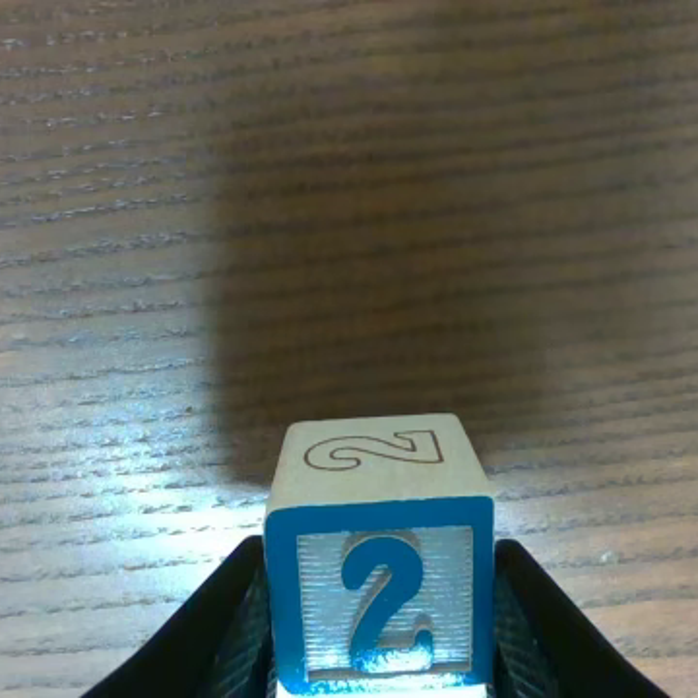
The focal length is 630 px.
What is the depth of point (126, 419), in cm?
10.3
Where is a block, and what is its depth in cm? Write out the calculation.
Pixel: (379, 522)
Edges: (267, 558), (492, 549)
Size in the image = √((492 − 267)² + (558 − 549)²) = 225 px
Real size ≈ 2.8 cm
Distance from the camera = focal length × real size ÷ size in the image = 630 × 2.8 ÷ 225 = 7.8 cm
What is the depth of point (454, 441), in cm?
9.2
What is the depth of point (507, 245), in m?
0.099
